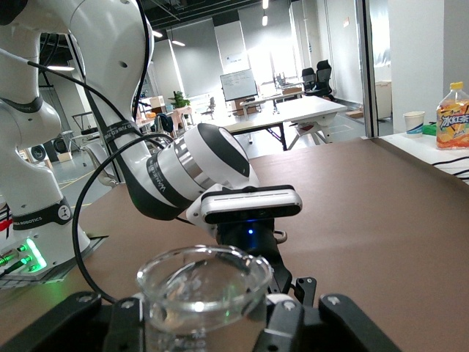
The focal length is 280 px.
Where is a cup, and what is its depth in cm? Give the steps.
Pixel: (210, 308)
Endpoints: (143, 298), (265, 298)
Size in the image = 265 - 143 = 122 px
Actual size ≈ 5.1 cm
Depth = focal length × actual size / size in the image = 280 × 5.1 / 122 = 11.7 cm
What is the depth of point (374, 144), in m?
1.087
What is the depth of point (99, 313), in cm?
10.5
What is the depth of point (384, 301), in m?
0.394
